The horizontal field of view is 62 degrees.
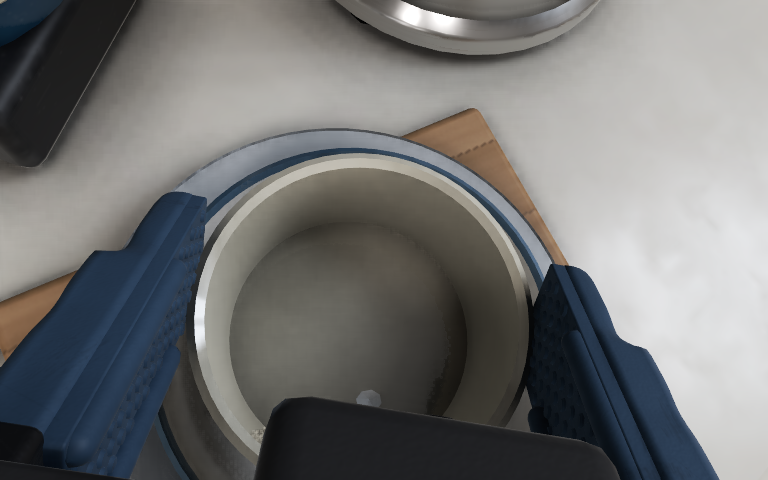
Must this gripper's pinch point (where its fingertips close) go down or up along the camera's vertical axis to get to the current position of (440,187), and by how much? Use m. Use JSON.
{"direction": "up", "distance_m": 0.023}

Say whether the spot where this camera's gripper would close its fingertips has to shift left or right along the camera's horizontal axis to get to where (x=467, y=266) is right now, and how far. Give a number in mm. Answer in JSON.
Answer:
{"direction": "right", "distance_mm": 27}

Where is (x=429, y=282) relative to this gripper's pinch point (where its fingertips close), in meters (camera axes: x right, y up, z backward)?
(0.017, -0.004, -0.036)

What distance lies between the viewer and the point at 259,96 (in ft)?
1.030

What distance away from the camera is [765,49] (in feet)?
1.227

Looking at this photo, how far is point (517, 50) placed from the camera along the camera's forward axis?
336 mm

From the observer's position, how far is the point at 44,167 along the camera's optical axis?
0.287 m

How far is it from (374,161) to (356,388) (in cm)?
6.6

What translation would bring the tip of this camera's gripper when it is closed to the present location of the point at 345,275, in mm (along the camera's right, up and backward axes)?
(-9, -1, -33)

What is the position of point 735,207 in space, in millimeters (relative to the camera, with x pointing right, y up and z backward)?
(188, 17, -339)

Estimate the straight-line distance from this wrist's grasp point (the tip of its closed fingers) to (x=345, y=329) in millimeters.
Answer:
34

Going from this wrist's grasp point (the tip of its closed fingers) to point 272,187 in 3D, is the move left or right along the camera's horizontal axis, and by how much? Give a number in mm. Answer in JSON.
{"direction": "left", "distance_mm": 25}

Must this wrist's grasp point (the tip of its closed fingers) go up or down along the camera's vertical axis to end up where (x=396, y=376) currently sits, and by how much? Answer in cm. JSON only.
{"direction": "down", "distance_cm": 3.0}

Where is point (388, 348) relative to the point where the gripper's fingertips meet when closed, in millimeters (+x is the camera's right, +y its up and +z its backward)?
(4, -23, -29)

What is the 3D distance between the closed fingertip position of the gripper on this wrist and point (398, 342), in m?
0.037

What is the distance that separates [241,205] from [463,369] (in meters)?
0.082

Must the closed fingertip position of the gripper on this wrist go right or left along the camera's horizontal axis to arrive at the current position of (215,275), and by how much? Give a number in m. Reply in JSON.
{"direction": "left", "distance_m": 0.038}

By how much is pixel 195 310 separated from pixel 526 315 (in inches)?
3.13

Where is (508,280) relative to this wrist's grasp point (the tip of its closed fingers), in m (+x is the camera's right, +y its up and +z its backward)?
(0.035, -0.001, -0.004)

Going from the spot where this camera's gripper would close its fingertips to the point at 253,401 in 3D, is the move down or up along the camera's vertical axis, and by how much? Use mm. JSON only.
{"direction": "down", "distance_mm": 36}
